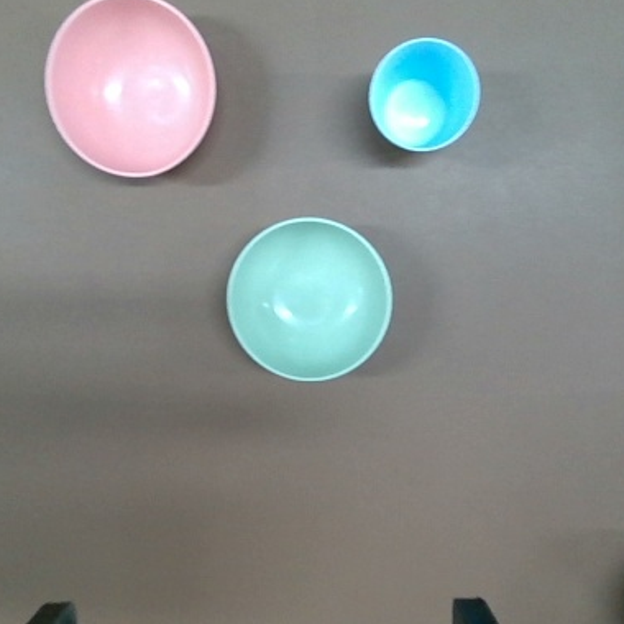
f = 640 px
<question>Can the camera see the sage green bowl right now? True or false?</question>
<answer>true</answer>
